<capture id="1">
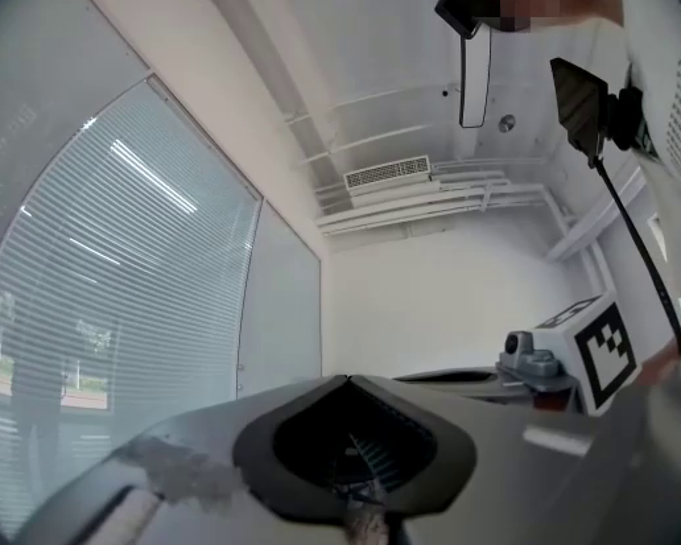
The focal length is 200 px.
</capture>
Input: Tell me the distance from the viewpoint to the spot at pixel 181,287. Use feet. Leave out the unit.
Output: 2.6
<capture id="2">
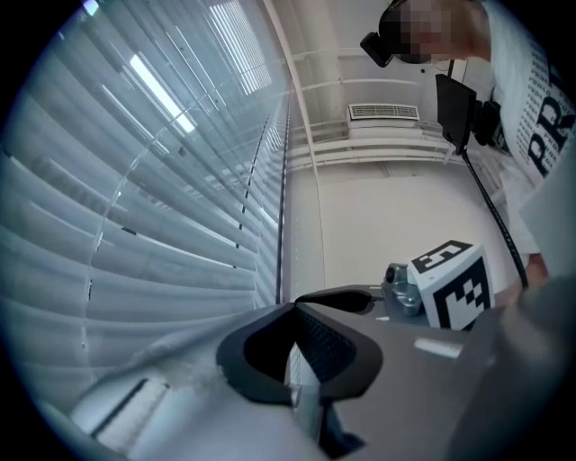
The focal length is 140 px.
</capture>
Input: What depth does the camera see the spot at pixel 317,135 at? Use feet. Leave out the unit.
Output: 5.7
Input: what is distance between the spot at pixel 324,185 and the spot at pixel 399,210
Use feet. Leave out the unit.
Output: 3.7
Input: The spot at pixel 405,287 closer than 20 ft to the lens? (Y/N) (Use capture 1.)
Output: Y
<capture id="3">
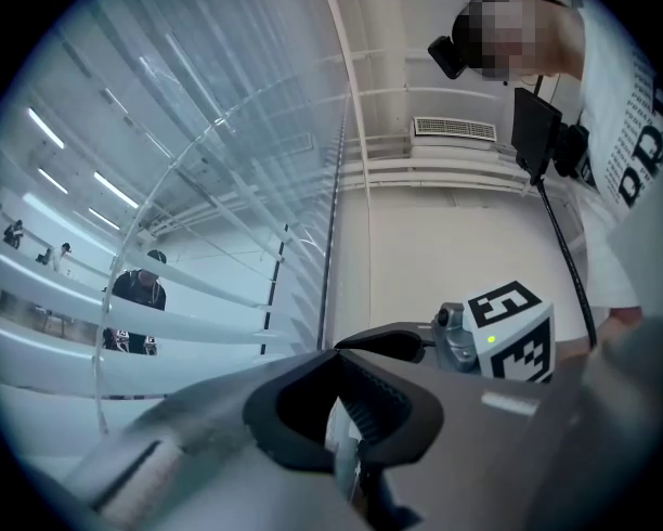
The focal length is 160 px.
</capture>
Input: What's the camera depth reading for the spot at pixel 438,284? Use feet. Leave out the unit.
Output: 4.9
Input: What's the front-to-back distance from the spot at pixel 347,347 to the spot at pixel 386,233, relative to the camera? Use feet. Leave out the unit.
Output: 5.3
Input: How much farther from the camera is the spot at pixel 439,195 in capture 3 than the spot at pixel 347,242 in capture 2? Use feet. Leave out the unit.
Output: 1.1
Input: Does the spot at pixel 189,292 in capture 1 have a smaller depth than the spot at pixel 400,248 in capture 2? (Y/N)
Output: Y
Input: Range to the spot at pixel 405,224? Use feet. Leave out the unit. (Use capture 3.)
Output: 5.9
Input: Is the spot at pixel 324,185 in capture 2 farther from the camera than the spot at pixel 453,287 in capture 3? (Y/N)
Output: Y
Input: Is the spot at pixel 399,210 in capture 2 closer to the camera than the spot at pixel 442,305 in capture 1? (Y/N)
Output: Y
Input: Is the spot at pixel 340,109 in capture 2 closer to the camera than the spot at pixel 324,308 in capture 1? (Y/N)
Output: Y
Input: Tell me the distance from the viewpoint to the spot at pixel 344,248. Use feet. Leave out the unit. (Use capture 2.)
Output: 5.1
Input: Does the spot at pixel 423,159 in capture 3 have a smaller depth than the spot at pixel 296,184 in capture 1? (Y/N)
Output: Y
